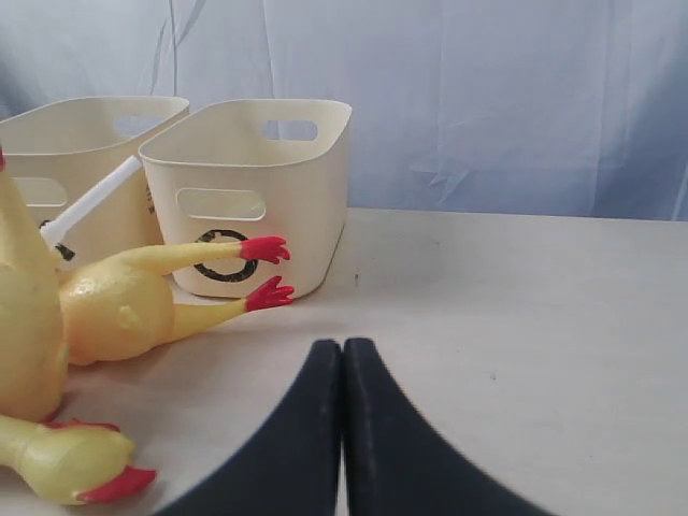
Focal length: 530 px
Q: distance left right from fingers to the rubber chicken located at (34, 352)?
A: Left: 19.6 cm
Q: how far till the fingertips are even with the rubber chicken located at (34, 352)
A: 19.8 cm
